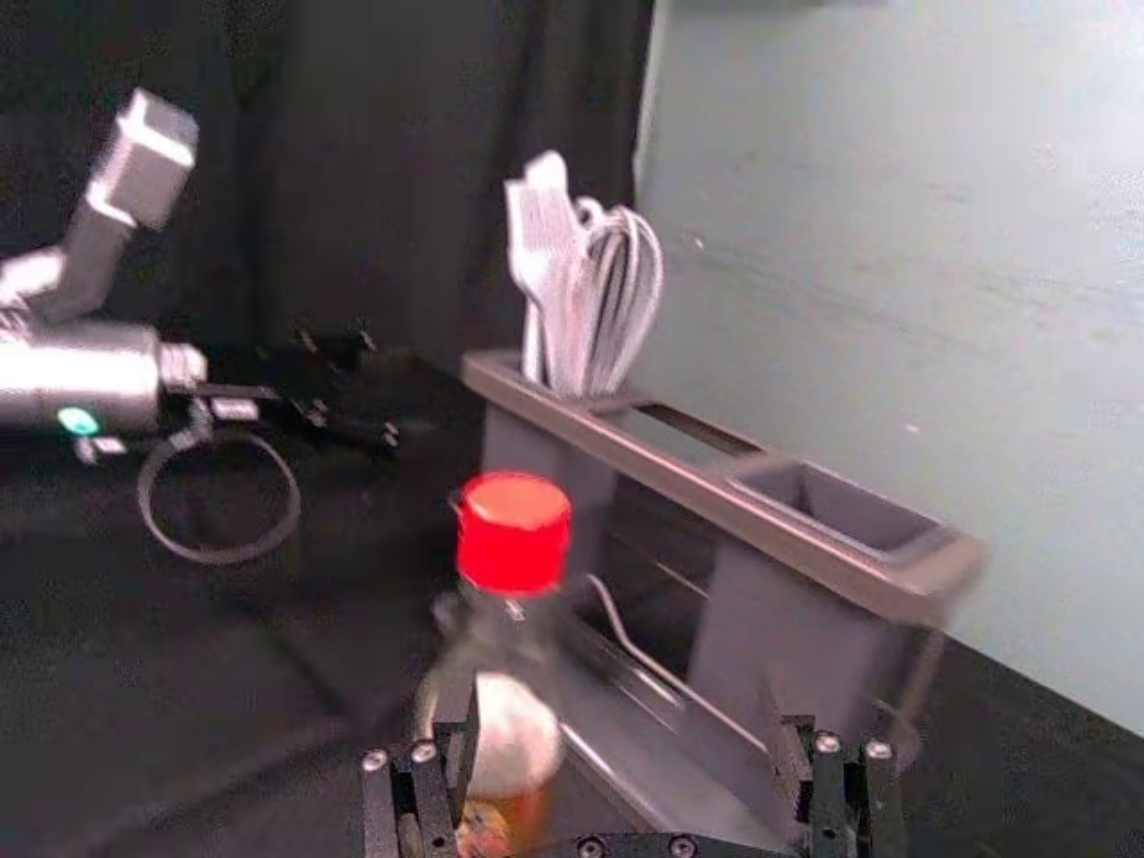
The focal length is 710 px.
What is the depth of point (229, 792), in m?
0.294
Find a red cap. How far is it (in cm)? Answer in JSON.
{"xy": [513, 513], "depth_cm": 18.4}
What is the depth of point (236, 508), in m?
0.487
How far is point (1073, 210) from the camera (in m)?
0.614
